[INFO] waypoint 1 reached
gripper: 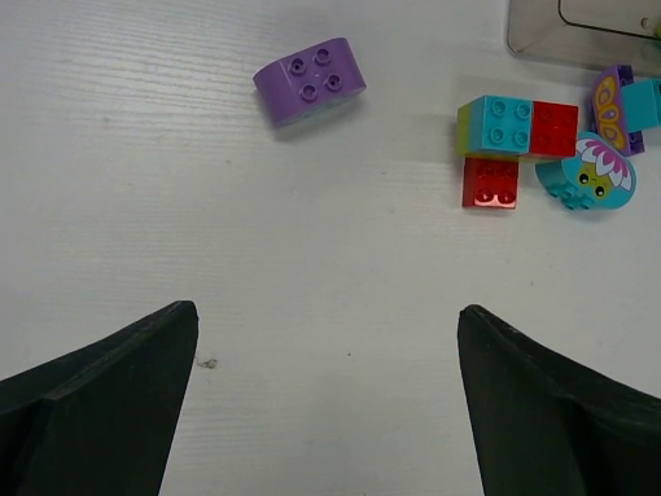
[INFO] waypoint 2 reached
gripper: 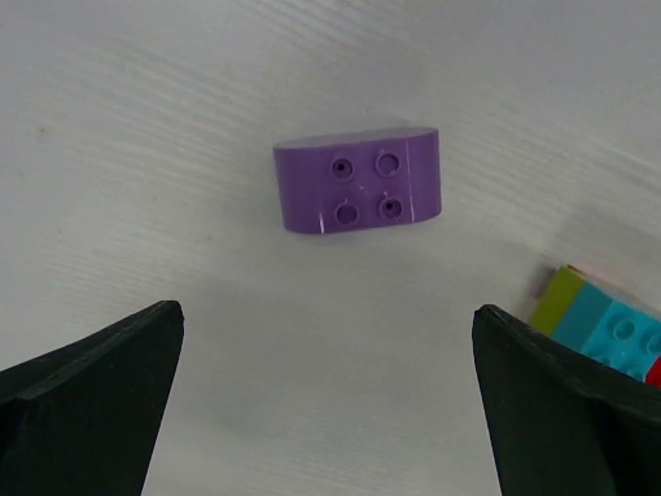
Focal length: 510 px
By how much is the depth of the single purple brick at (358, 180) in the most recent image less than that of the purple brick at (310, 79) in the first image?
4.6 inches
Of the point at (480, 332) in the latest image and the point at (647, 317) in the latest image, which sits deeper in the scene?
the point at (647, 317) in the latest image
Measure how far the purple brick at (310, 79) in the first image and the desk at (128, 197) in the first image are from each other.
5.2 inches
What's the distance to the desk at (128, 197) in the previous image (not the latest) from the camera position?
12.4 inches
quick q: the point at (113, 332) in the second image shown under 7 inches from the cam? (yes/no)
yes
